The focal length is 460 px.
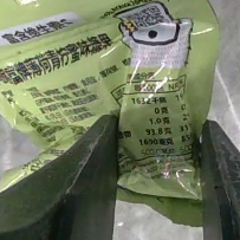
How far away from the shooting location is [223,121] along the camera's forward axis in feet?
0.773

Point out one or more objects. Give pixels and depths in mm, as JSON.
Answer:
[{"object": "lime-green snack packet", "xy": [83, 52], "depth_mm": 137}]

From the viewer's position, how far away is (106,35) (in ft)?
0.431

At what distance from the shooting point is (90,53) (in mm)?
137

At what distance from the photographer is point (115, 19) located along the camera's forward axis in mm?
127

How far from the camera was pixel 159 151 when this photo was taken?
14.3cm

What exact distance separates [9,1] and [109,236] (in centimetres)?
6.8

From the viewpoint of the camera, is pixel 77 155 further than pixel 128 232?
No

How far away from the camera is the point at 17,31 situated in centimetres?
13.7

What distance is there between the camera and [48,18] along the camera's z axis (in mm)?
130

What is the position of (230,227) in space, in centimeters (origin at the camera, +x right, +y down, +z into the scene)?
(1.6, 1.5, 6.6)

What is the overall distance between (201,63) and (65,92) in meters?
0.045

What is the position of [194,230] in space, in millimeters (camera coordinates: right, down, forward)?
(43, 63, 271)

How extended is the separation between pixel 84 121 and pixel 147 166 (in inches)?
1.00

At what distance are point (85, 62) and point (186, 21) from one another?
0.109ft

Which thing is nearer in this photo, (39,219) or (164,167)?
(39,219)

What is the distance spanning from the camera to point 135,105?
13.8 centimetres

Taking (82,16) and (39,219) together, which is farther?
(82,16)
